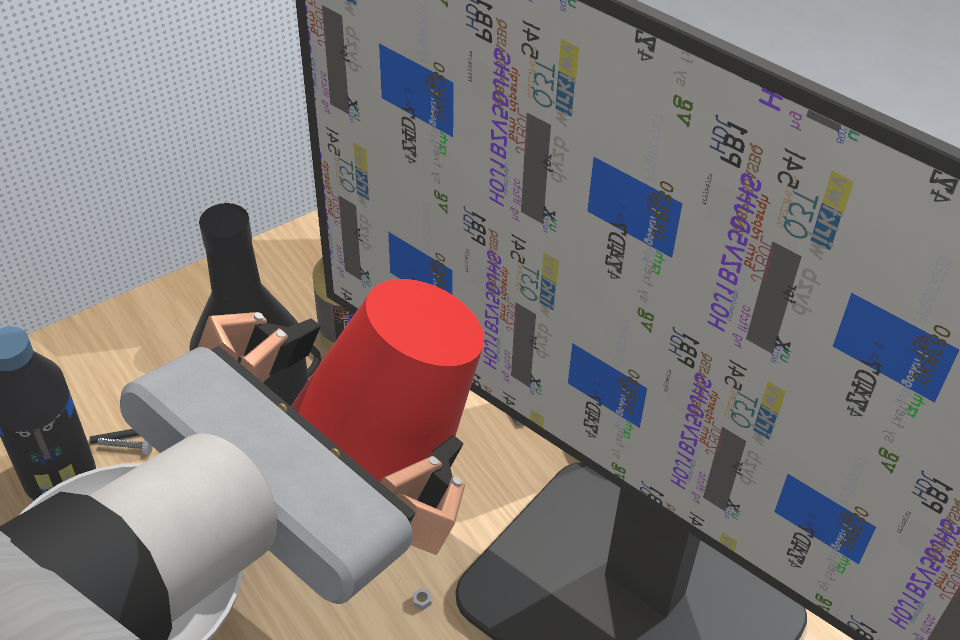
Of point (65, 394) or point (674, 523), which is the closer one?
point (674, 523)

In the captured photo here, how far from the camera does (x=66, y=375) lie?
1.073m

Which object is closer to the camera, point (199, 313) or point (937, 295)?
point (937, 295)

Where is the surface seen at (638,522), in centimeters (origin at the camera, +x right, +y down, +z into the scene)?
(10.8, 13.9, 87.0)

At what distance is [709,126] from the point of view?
0.599m

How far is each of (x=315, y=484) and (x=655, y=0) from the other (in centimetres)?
215.4

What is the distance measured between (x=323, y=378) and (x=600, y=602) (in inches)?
14.77

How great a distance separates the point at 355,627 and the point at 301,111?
0.727 metres

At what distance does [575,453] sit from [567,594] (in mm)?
139

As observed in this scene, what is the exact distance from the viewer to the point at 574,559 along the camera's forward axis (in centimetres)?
95.3

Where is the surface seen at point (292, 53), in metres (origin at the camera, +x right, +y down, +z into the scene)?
(-0.208, -0.295, 1.406)

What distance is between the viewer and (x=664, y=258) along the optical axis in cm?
67.5

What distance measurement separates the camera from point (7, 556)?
445 mm

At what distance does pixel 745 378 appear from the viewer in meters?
0.690

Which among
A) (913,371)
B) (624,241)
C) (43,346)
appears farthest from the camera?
(43,346)

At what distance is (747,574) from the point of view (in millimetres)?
947

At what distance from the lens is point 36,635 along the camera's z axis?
1.350 feet
